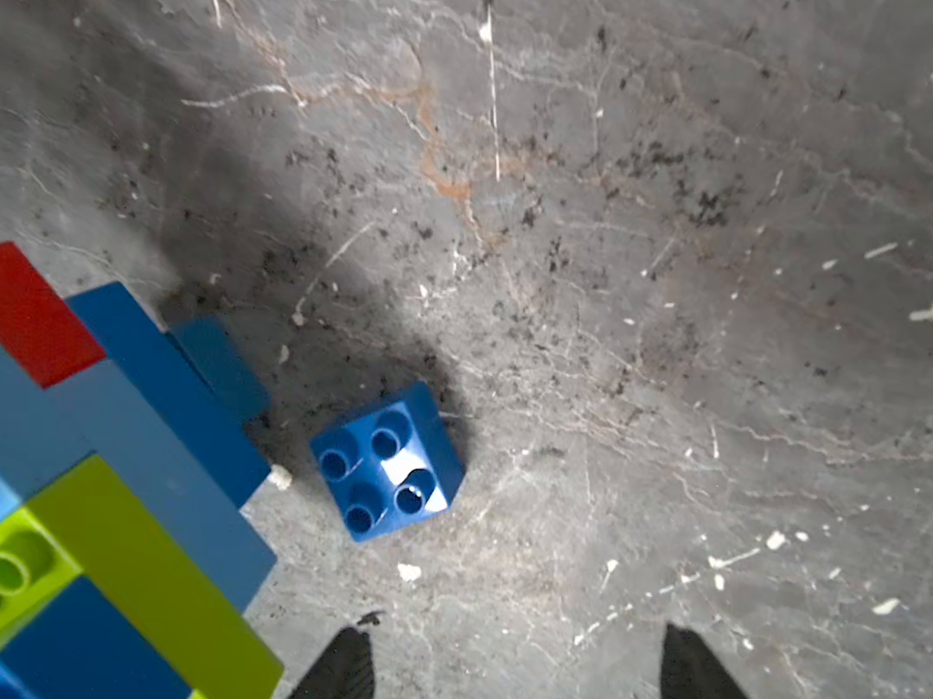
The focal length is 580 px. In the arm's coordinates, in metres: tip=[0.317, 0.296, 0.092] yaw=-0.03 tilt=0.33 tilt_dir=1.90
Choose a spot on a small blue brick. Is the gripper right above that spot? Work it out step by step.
Small blue brick: at (390, 464)
Where the gripper would land: (559, 460)
Offset right in the picture ≈ -0.046 m
Offset up in the picture ≈ 0.004 m
Picture right, in the arm's axes = (cos(yaw), sin(yaw)) = (cos(-0.03), sin(-0.03)) = (1.000, -0.030)
Picture up, in the arm's axes = (-sin(yaw), cos(yaw)) = (0.030, 1.000)
Move = offset right × picture right + offset up × picture up = -0.046 × (1.000, -0.030) + 0.004 × (0.030, 1.000) = (-0.046, 0.005) m
New position = tip + move = (0.317, 0.296) + (-0.046, 0.005) = (0.271, 0.301) m
Length of the move = √((-0.046)² + 0.005²) = 0.046 m
Lined up (within 0.02 m)? 0.046 ≥ 0.02, so no
